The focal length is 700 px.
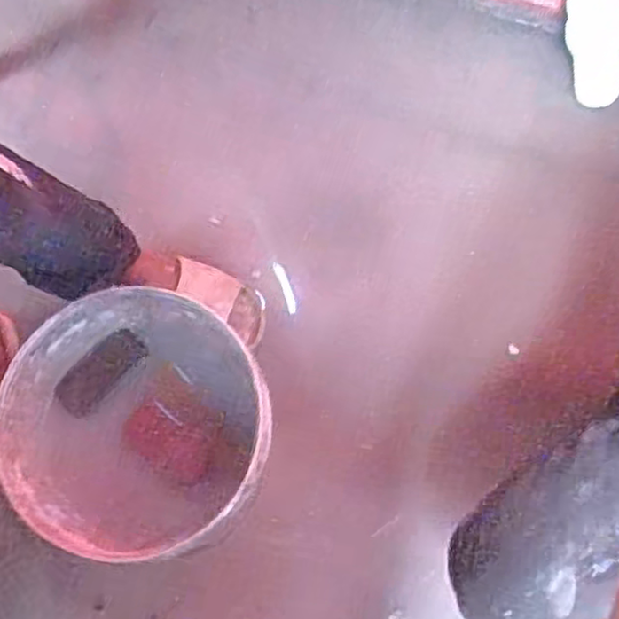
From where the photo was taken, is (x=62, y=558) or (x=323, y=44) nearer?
(x=62, y=558)

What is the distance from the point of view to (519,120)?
149.8cm

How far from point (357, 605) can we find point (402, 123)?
0.997m

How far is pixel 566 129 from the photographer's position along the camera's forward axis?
1488 millimetres

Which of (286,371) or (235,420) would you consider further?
(286,371)

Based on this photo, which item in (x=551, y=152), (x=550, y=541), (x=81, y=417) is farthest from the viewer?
(x=551, y=152)

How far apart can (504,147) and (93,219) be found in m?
1.027

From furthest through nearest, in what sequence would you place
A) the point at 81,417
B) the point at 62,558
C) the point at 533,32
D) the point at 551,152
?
the point at 551,152 > the point at 533,32 > the point at 62,558 > the point at 81,417

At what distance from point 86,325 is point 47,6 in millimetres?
948

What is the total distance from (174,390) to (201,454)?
0.092 metres

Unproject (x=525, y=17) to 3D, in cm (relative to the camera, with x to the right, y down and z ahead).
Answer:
(40.8, -55.3, 131.6)

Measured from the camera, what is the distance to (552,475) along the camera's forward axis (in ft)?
2.614

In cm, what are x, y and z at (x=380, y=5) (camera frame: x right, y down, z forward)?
(14.2, -60.5, 137.9)

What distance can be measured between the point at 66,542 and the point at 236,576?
37.3cm

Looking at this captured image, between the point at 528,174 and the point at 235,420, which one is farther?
the point at 528,174

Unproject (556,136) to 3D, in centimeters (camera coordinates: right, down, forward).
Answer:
(53.0, -37.3, 150.5)

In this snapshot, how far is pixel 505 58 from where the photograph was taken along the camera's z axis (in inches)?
54.75

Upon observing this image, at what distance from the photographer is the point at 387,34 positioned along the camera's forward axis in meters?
1.418

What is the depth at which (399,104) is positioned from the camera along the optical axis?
152.2 centimetres

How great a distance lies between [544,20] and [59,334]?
1047 mm

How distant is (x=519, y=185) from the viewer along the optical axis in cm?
162.2

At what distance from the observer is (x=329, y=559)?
1060 mm

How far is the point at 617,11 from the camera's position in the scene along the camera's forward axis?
3.990 ft
